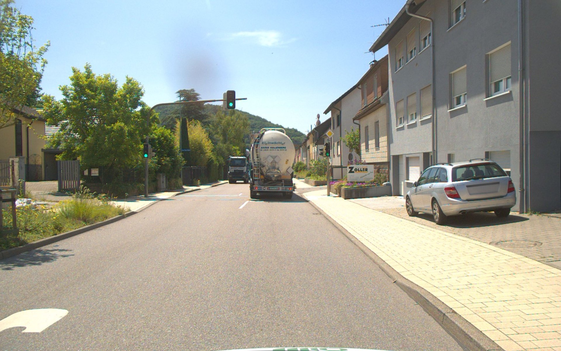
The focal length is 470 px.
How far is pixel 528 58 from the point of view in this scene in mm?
11657

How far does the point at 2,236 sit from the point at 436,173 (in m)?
9.94

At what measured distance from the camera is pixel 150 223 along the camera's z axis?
14274 millimetres

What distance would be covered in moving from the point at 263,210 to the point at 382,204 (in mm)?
5276

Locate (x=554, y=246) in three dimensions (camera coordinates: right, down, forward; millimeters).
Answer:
(4338, 1138, 7608)

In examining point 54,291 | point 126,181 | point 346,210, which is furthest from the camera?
point 126,181

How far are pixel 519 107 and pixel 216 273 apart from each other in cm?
915

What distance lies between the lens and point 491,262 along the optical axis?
22.9 ft

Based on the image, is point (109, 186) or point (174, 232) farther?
point (109, 186)

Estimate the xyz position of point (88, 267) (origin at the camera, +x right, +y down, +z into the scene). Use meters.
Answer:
(-3.15, 1.45, 7.56)

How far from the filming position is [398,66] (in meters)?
24.6

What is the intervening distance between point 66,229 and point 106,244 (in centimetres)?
209

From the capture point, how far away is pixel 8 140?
36968 mm

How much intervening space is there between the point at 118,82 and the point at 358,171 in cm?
1450

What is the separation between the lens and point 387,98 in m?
26.2

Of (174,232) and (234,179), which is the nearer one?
(174,232)

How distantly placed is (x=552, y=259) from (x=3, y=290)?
7.49 metres

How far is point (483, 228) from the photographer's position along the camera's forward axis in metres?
10.2

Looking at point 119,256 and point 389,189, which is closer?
point 119,256

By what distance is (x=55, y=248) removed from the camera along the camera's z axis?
9.61 metres

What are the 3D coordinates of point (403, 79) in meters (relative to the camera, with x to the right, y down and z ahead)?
(5.79, -4.35, 23.08)

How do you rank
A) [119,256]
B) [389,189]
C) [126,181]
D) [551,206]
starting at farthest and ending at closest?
[126,181], [389,189], [551,206], [119,256]

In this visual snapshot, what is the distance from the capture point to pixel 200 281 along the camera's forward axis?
6656mm
